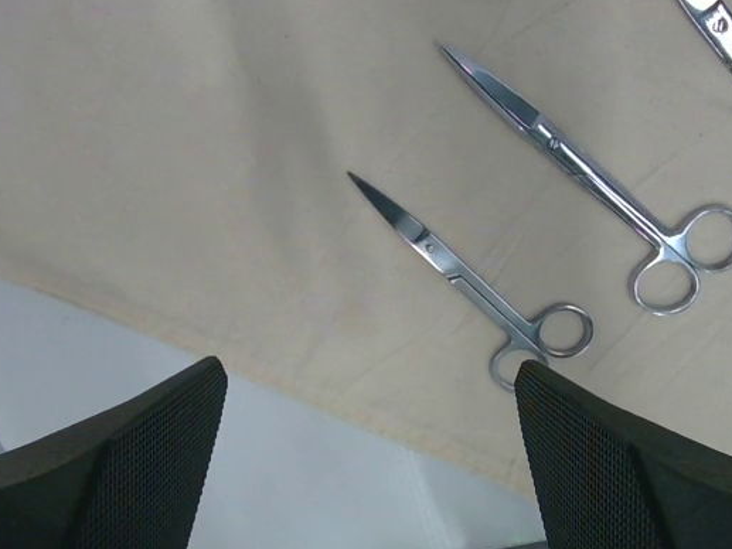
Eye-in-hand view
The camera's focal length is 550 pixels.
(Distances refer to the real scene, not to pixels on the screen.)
Q: How far is it from the spot at <656, 45> over to the spot at <149, 201>?
A: 8.4 inches
Q: How far is it from the spot at <472, 160> over to the spot at <364, 440>?
A: 5.9 inches
Q: How far is it from the spot at <12, 74> over to the spot at <123, 270>?
A: 3.5 inches
Q: Need to know the nearer one: the spot at <364, 440> or the spot at <656, 45>.
A: the spot at <656, 45>
